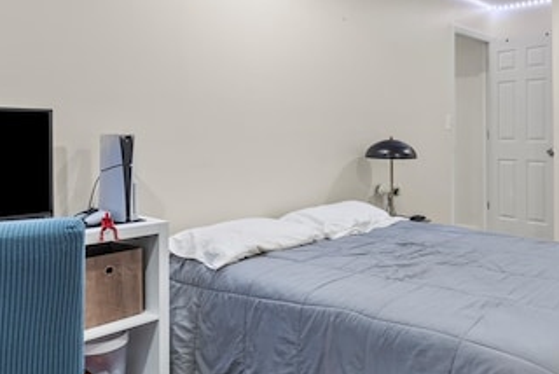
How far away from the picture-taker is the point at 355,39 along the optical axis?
3.73m

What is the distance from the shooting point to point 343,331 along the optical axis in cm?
178

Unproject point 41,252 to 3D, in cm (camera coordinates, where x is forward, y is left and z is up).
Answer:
(103, 42, -11)

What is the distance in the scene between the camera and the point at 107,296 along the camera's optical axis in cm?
226

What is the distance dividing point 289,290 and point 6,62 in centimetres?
150

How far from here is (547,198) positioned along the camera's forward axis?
481 cm

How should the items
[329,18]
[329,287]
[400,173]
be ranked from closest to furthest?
[329,287], [329,18], [400,173]

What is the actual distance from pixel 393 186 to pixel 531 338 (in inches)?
106

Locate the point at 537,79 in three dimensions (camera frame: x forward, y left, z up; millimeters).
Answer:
(4797, -2606, 1080)

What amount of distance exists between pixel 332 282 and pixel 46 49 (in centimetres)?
159

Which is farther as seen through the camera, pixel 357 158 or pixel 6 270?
pixel 357 158

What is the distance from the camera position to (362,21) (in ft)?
12.4

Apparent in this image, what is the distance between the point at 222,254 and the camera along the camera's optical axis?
238 centimetres

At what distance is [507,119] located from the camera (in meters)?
5.08

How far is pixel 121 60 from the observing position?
2.58 metres

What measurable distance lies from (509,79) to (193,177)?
372 cm

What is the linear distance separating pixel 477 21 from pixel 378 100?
6.20ft

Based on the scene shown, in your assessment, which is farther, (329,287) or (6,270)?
(329,287)

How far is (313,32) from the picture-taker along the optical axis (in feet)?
11.3

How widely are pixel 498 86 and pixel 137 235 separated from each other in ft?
14.0

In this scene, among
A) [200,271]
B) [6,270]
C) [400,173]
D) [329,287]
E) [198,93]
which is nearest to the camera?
[6,270]

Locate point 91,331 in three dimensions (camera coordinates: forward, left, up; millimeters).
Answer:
(2166, 694, -537)

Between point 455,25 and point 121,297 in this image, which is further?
point 455,25
